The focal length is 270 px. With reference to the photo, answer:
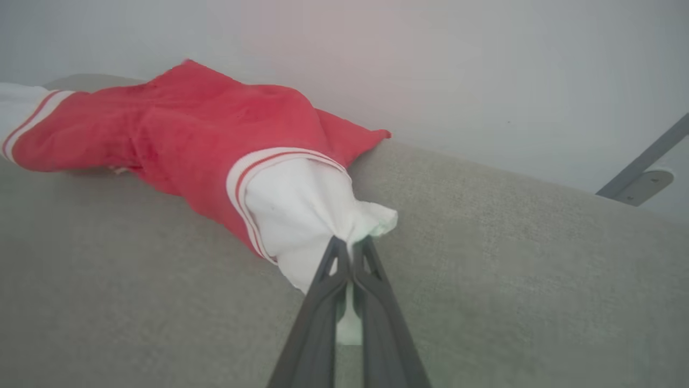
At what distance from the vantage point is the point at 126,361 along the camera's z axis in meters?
0.186

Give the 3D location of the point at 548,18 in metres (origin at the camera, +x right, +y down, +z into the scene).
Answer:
(0.215, -0.185, 0.270)

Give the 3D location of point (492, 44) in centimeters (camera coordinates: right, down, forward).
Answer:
(17.5, -17.6, 30.9)

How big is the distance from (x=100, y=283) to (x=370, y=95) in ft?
1.316

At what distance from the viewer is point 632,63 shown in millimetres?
270

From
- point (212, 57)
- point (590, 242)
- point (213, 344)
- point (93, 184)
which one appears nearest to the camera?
point (213, 344)

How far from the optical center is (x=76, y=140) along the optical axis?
0.232 metres

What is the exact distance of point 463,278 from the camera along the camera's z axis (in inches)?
8.25

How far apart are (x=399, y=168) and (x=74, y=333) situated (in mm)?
320

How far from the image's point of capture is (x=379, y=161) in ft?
0.956

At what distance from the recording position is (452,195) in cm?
26.1

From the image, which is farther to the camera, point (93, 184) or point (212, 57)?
point (212, 57)

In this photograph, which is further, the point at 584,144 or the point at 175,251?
the point at 584,144

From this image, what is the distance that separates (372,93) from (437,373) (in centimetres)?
37.4

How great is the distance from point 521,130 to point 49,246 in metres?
0.585

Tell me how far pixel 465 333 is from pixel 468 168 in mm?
168

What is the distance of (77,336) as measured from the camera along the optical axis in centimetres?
19.8

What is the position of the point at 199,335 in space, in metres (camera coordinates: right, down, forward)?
(-0.107, 0.105, 0.192)

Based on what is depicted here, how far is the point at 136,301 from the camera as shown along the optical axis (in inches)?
8.22

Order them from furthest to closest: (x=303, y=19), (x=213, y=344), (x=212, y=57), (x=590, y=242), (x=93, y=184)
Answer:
(x=212, y=57)
(x=303, y=19)
(x=93, y=184)
(x=590, y=242)
(x=213, y=344)

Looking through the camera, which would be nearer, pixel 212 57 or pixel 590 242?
pixel 590 242

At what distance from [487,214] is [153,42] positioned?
2.078 ft

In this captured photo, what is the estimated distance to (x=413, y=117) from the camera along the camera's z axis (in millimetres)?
432
